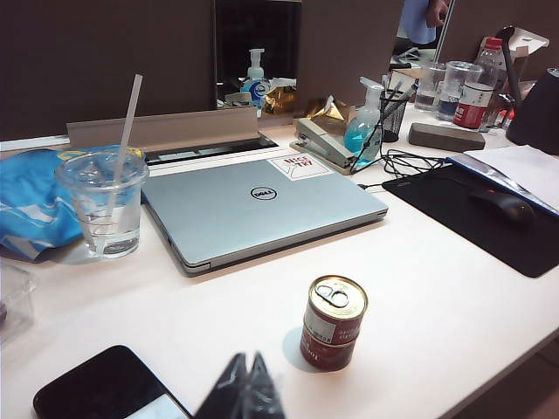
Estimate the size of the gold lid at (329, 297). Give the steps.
Real span ≈ 5.3 cm
Opposite edges: (309, 297), (366, 297)
Span in the image = 366 − 309 = 57 px
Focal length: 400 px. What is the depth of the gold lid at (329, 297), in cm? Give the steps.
Distance from the camera = focal length × real span / span in the image = 400 × 5.3 / 57 = 37.2 cm
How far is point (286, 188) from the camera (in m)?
0.631
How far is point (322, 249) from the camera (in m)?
0.539
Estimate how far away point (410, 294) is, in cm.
48.0
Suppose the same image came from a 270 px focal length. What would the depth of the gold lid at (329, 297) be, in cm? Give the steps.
Distance from the camera = focal length × real span / span in the image = 270 × 5.3 / 57 = 25.1 cm
